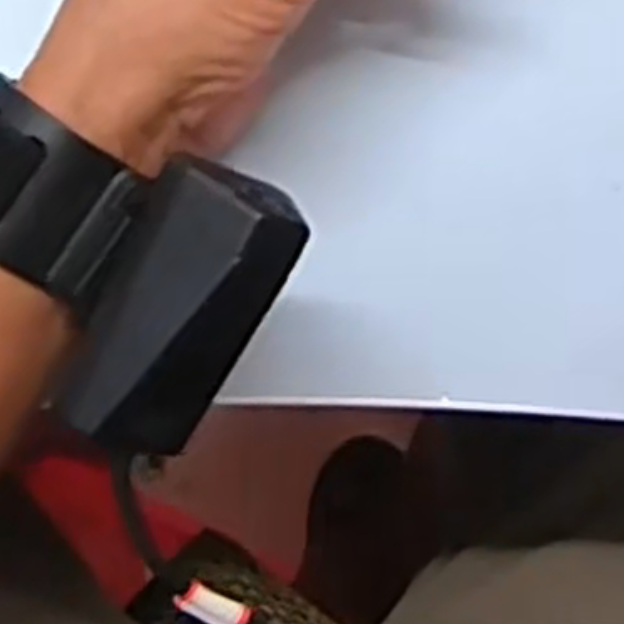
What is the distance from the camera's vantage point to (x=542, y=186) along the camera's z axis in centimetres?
39.6

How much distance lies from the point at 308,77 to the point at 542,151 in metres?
0.078

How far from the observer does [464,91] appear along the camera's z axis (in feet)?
1.268

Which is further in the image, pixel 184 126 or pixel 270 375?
pixel 270 375

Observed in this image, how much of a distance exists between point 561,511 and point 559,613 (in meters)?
0.042

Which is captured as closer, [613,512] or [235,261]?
[235,261]

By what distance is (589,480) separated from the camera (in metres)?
0.547

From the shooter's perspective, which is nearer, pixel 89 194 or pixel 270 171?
pixel 89 194

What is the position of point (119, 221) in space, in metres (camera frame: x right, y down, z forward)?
(-0.045, -0.021, 0.295)

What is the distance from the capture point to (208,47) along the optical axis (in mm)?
293

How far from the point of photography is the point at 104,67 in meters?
0.291

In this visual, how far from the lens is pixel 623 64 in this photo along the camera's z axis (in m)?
0.393

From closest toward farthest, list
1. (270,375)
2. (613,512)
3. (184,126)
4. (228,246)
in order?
1. (228,246)
2. (184,126)
3. (270,375)
4. (613,512)

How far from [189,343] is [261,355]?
0.253 ft

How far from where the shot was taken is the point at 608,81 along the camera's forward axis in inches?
15.47

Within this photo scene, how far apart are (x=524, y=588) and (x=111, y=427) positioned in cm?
30.2

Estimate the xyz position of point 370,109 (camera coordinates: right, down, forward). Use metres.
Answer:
(0.017, -0.060, 0.378)

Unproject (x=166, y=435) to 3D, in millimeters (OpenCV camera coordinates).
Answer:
(-34, 29, 300)

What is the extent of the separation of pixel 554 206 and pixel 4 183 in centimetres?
17.8

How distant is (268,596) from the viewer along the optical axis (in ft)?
1.909

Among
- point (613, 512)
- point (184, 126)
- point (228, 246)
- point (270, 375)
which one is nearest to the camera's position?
point (228, 246)

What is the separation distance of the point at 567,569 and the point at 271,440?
1.933 ft

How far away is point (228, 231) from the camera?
276mm
